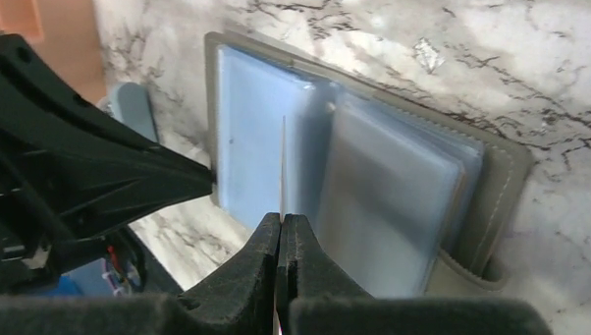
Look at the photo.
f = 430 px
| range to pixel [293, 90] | 0.18 metres |
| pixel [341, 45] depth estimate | 0.17 metres |
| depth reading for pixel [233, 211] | 0.24 metres |
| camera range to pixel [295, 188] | 0.19 metres |
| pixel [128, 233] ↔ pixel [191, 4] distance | 0.32 metres |
